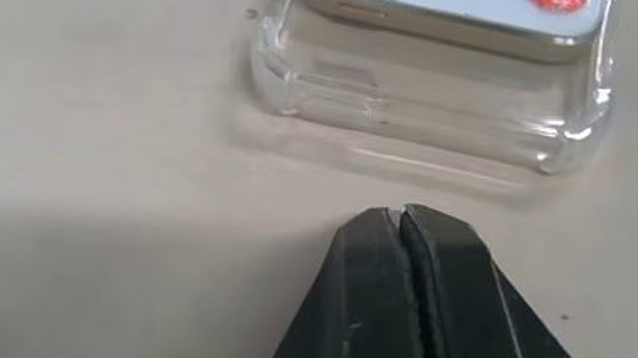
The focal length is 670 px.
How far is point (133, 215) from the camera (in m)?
0.11
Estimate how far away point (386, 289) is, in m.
0.07
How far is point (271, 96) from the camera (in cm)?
11.5
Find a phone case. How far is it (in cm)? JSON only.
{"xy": [494, 113], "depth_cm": 11.3}
